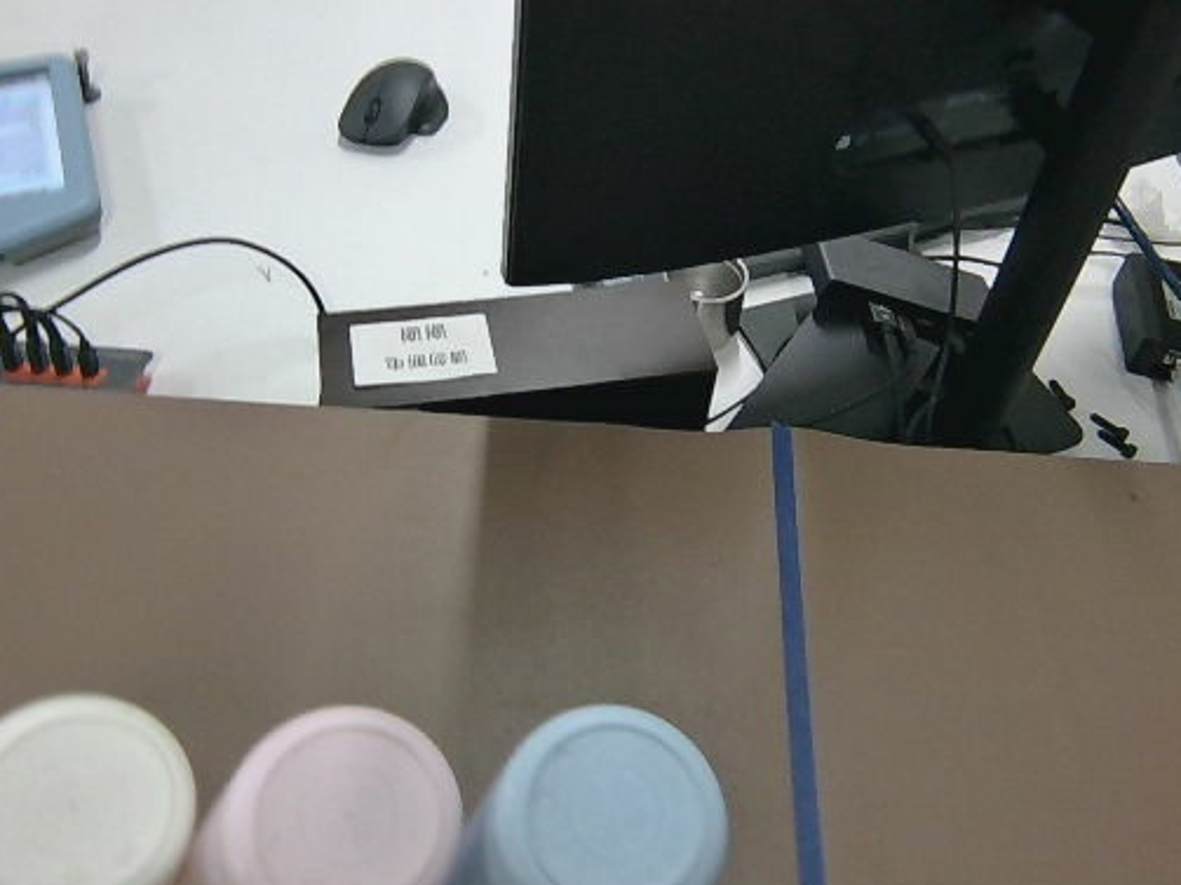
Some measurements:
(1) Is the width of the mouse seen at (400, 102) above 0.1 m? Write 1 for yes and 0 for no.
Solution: 0
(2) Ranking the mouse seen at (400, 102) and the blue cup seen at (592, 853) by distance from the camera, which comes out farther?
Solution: the mouse
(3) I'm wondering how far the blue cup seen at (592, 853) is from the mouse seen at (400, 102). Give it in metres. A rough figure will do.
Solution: 0.71 m
